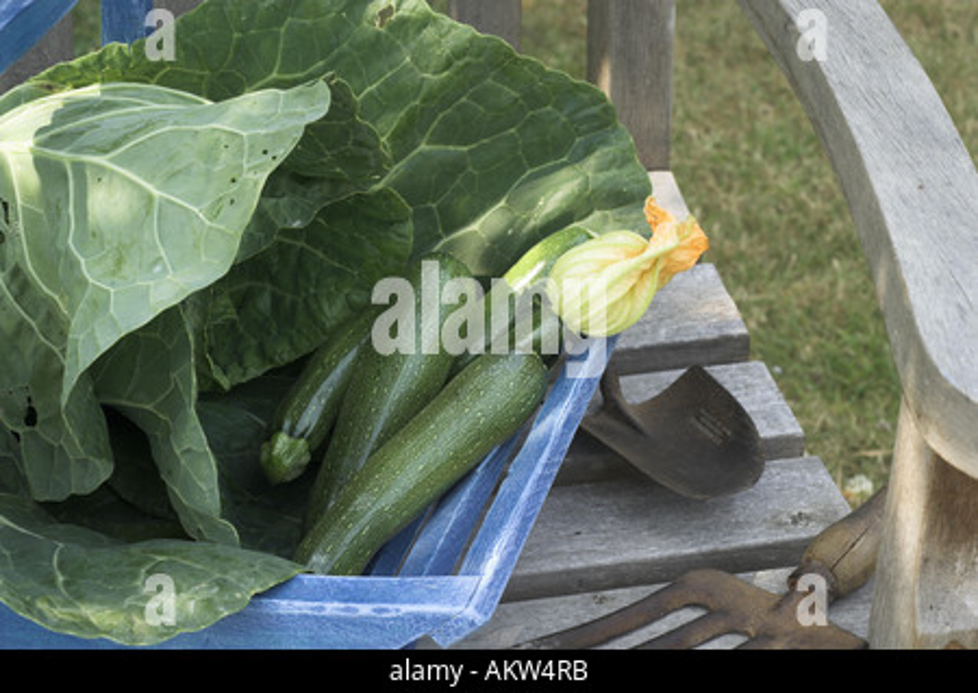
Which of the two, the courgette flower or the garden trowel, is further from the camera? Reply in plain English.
The more distant is the garden trowel.
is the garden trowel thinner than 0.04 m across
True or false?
false
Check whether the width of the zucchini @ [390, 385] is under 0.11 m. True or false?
true
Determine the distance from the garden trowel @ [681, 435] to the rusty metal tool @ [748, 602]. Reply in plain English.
That's roughly 0.16 m.
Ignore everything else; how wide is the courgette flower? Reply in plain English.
I'd say 0.05 m.
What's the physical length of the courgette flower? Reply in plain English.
0.09 m.
